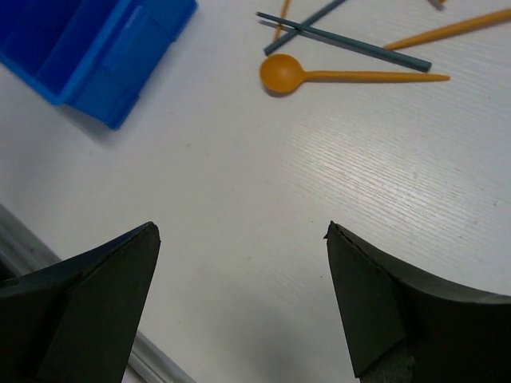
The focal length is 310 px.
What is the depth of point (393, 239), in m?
0.273
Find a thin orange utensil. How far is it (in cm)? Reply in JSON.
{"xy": [279, 27], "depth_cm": 34.1}
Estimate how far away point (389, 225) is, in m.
0.276
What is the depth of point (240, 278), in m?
0.312
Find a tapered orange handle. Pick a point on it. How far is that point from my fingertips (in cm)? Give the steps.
Where the fingertips would meet: at (242, 231), depth ≈ 14.9 cm
Tapered orange handle: at (318, 75), depth ≈ 31.5 cm
Ahead = object depth - fingertip depth = 31.5 - 14.9 = 16.6 cm
Right of the fingertips ≈ 6.9 cm
Down from the fingertips ≈ -13.9 cm
Total distance = sqrt(ahead^2 + right^2 + down^2) = sqrt(16.6^2 + 6.9^2 + (-13.9)^2) = 22.7 cm
